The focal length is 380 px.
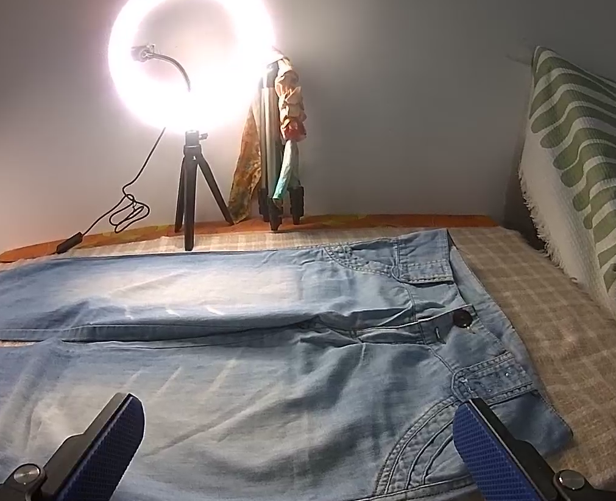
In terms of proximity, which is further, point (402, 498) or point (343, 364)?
point (343, 364)

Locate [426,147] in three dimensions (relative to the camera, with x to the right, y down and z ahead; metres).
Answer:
(0.237, -0.209, 0.710)

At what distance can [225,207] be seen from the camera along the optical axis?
701mm

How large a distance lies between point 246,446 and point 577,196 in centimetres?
66.4

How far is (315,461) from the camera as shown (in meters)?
0.22

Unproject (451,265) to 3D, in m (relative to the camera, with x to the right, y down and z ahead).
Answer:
(0.195, 0.018, 0.482)

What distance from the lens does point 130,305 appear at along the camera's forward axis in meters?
0.43

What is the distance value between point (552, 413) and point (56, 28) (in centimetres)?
85.8

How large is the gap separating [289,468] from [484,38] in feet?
2.53

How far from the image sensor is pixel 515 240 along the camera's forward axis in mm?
636

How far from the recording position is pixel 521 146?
70.9 centimetres

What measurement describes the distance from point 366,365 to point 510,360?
139 mm

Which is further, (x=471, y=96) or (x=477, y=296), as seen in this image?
(x=471, y=96)

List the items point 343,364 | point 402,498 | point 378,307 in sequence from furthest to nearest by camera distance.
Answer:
1. point 378,307
2. point 343,364
3. point 402,498

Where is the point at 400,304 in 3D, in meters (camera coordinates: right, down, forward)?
(0.103, 0.060, 0.408)

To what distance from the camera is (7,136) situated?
1.721 feet

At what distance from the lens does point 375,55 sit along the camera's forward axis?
2.016 feet

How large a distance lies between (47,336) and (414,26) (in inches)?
29.60

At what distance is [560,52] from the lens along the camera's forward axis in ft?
1.94

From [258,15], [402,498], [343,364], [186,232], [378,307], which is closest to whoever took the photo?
[402,498]

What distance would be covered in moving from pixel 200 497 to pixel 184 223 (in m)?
0.51

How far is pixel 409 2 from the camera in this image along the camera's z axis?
560 millimetres

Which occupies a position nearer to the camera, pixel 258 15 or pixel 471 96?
pixel 258 15
